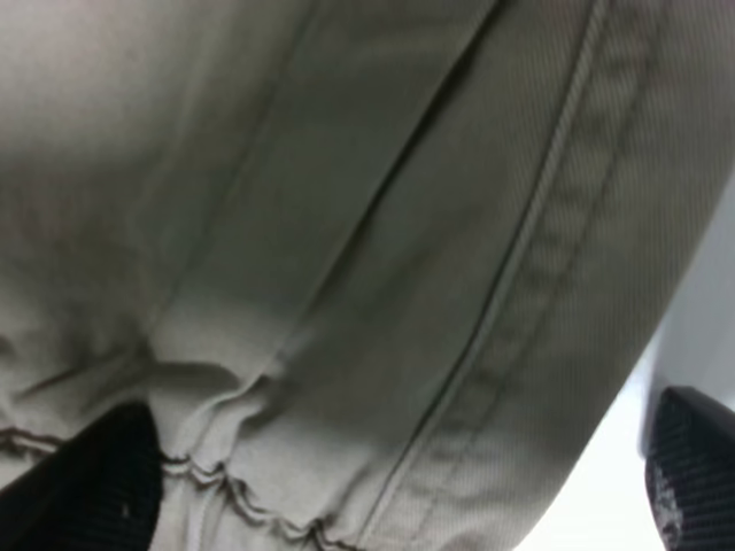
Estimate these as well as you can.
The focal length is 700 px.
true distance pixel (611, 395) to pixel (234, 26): 3.3 inches.
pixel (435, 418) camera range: 4.6 inches.
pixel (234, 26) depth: 3.9 inches.
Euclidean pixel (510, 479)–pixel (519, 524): 0.4 inches.
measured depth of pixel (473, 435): 4.7 inches.
